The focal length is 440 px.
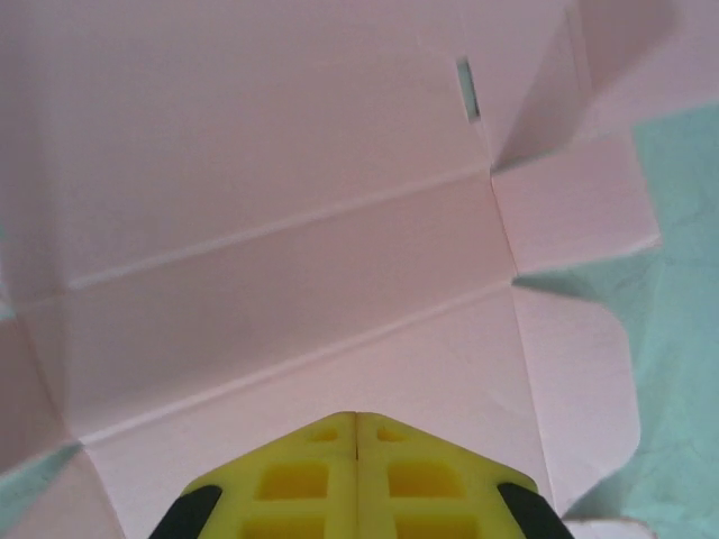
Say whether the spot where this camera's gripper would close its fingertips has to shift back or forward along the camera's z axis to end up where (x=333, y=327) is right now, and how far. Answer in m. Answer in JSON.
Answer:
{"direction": "forward", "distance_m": 0.048}

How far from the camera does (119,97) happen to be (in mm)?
118

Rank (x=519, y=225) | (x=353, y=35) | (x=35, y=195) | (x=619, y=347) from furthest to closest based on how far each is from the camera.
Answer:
(x=619, y=347), (x=519, y=225), (x=353, y=35), (x=35, y=195)

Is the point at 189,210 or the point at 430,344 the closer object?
the point at 189,210

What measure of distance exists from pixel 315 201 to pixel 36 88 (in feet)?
0.256

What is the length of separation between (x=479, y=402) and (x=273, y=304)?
0.083 metres

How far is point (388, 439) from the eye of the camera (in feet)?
0.258

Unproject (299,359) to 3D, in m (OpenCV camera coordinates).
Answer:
(-0.017, 0.028, 0.138)

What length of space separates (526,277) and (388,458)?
0.368 feet

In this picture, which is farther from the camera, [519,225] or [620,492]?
[620,492]

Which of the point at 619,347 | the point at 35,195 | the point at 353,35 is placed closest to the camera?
the point at 35,195

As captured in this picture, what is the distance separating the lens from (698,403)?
19.5 centimetres

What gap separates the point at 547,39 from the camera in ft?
0.517

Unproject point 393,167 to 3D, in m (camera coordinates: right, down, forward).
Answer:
(0.013, -0.033, 0.143)

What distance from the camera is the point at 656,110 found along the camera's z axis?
6.92 inches

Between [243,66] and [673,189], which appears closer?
[243,66]

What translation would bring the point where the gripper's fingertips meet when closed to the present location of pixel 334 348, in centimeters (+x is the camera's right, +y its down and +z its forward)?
(-0.7, -1.0, 4.9)

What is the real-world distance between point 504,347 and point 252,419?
0.092 metres

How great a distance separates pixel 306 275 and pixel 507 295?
75 mm

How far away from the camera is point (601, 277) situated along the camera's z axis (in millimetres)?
173

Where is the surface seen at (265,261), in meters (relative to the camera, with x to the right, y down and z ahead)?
(-0.026, -0.003, 0.133)

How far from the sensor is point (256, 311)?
5.24 inches

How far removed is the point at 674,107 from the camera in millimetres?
178

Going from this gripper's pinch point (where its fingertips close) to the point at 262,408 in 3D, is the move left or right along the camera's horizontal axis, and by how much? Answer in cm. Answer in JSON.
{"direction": "left", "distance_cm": 2.9}

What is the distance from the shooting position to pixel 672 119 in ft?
0.586

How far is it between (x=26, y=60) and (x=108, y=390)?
89 millimetres

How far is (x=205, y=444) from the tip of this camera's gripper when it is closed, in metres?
0.062
